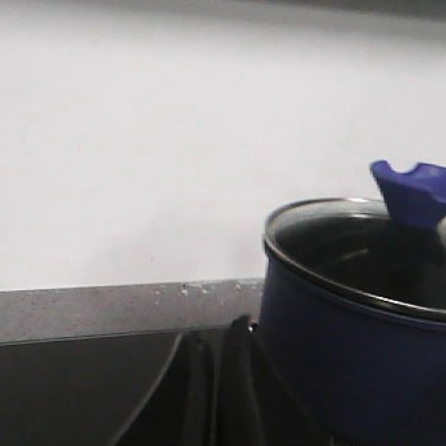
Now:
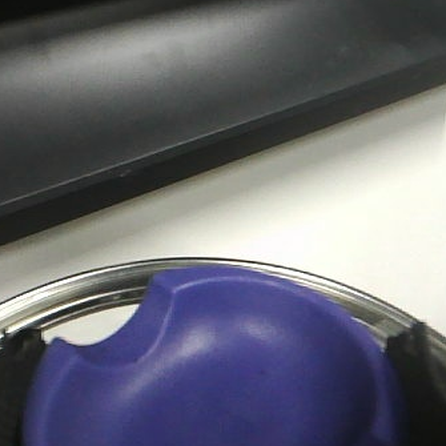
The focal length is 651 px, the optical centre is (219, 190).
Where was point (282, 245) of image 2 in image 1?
[285, 72]
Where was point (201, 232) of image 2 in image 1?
[228, 30]
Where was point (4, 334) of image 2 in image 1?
out of view
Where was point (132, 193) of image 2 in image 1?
out of view
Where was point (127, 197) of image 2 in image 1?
out of view
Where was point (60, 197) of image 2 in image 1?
out of view
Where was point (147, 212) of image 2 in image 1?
out of view
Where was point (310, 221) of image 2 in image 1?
[313, 64]
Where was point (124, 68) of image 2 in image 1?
out of view
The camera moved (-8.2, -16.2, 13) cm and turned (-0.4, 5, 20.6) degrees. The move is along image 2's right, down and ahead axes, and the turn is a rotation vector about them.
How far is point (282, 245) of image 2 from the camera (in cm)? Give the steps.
Same point in image 1: (285, 72)
Lens distortion: small
With the camera's turn undone = (285, 72) rotated by (0.4, -5, -20.6) degrees = (183, 62)
Parallax in y = 62 - 245 = -183 px
Pixels from centre = 62 - 190 = -128 px
Depth = (focal length · move down - pixels from centre · move ahead) / parallax = (651 · (-16.2) - (-128) · 13) / (-183) = (-10546.2 - (-1664)) / (-183) = -8882.2 / (-183) = 48.5 cm
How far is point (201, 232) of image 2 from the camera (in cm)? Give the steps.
Same point in image 1: (228, 30)
Lens distortion: small
With the camera's turn undone = (228, 30) rotated by (0.4, -5, -20.6) degrees = (114, 42)
Parallax in y = 42 - 232 = -190 px
Pixels from centre = 42 - 190 = -148 px
Depth = (focal length · move down - pixels from centre · move ahead) / parallax = (651 · (-16.2) - (-148) · 13) / (-190) = (-10546.2 - (-1924)) / (-190) = -8622.2 / (-190) = 45.4 cm
